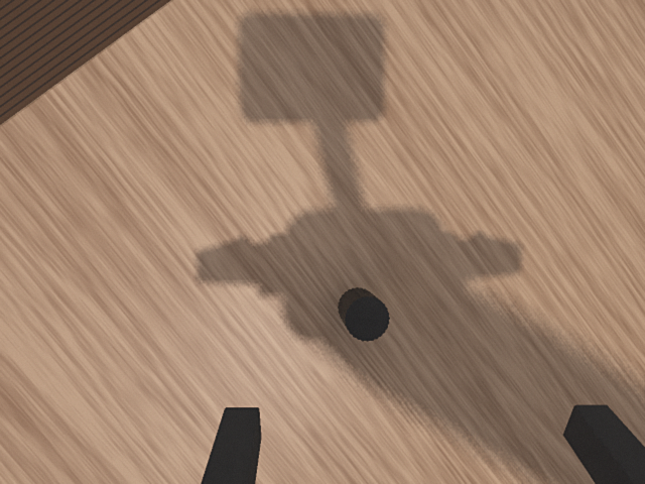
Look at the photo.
Estimate the distance from the camera to the surface at (x=2, y=19). Answer in cm. Answer in JSON.
Answer:
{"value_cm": 97.4}
In three-dimensional space, how far apart are the surface at (x=464, y=25) and the cap at (x=363, y=314) (cm)? Answer in JSON.
Answer:
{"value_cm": 14.8}
Say whether the cap at (x=363, y=314) is located less than 30 cm from the camera that shot this. Answer in JSON.
Answer:
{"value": true}
